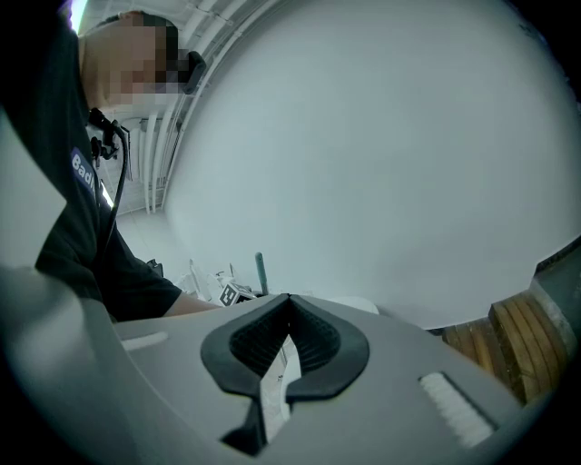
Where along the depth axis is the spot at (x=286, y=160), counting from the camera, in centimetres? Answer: roughly 74.7 cm
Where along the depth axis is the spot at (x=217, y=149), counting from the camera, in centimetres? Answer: roughly 104.2 cm
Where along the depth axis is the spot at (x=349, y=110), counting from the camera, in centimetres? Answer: roughly 49.0 cm
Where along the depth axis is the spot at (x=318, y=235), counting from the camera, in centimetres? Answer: roughly 78.5 cm
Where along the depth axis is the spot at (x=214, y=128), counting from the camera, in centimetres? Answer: roughly 98.8 cm
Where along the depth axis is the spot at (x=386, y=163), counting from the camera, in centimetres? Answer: roughly 49.5 cm
